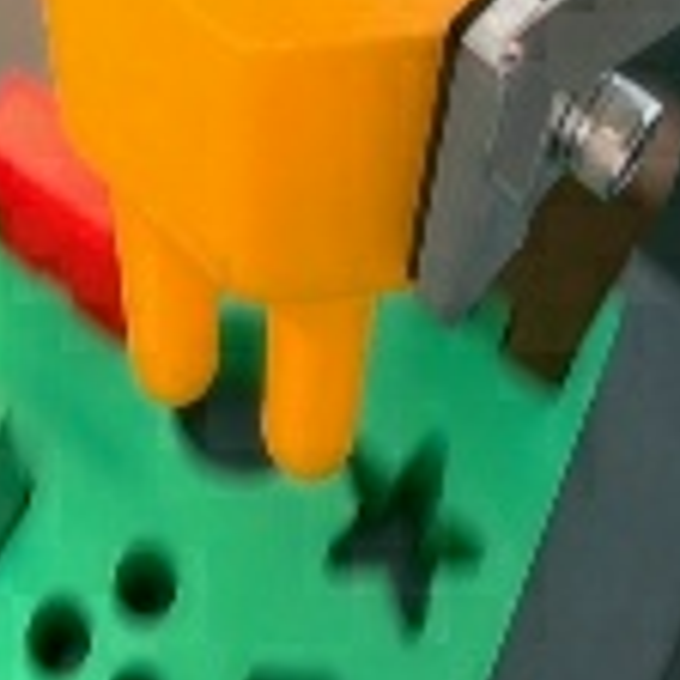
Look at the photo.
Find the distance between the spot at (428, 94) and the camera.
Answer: Looks like 4.7 in.
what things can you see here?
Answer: orange pronged piece, green board, red piece, metal gripper part
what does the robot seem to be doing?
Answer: fitting a piece into matching holes
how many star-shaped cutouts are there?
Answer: one
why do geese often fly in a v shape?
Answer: it helps them save energy by riding the air pushed up by the bird in front.
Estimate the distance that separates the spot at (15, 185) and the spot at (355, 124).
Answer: About 9.2 in, straight-line.
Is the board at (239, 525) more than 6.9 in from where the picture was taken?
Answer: yes
